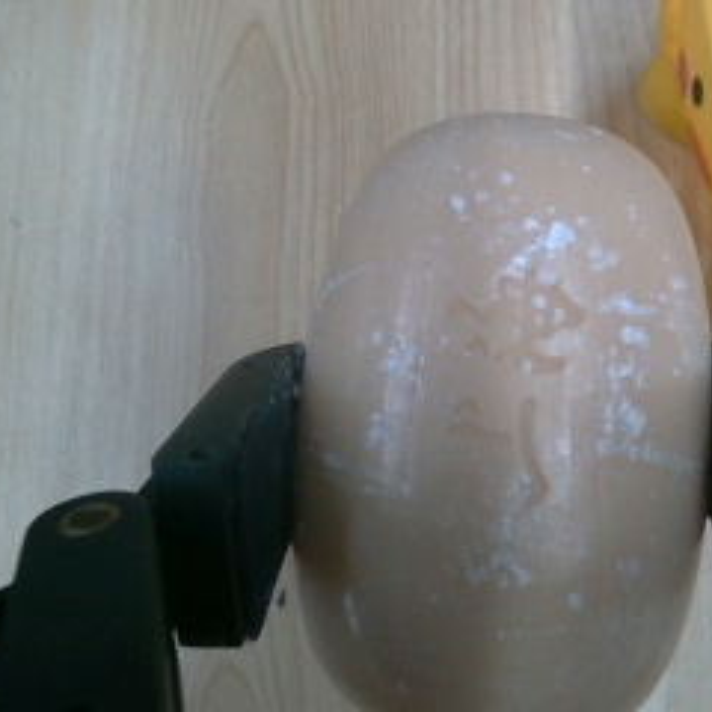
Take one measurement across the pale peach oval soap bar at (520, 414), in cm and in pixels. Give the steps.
Physical size ~ 5.2 cm
Edges: (301, 405), (707, 423)
Apparent size = sqrt((707 - 301)**2 + (423 - 405)**2) = 406 px
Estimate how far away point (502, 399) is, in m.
0.073
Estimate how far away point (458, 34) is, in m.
0.184
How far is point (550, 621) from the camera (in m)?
0.072
